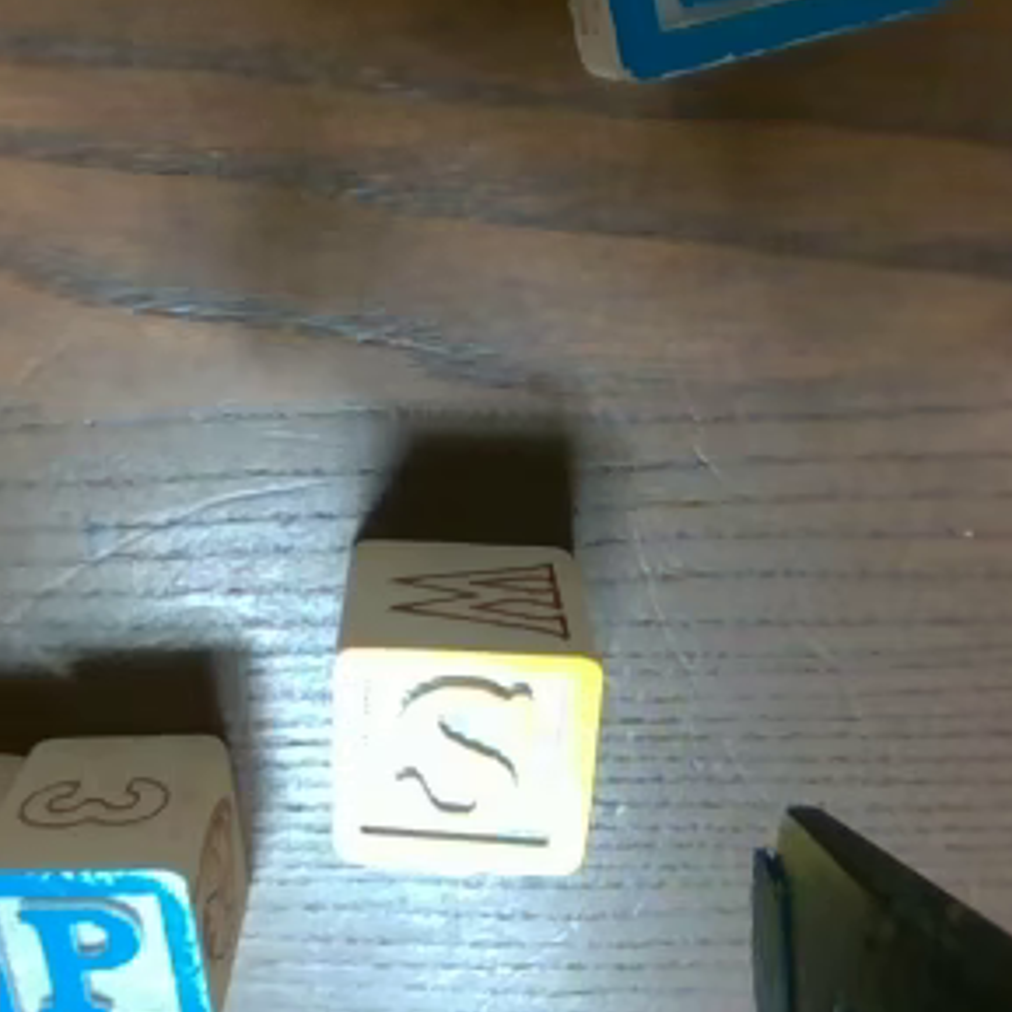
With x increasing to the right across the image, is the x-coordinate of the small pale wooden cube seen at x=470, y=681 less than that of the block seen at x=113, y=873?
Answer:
no
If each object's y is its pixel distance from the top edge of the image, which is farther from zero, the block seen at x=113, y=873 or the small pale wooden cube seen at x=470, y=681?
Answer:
the block
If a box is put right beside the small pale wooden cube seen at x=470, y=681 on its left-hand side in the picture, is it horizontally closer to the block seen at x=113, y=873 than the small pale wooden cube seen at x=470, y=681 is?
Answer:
yes
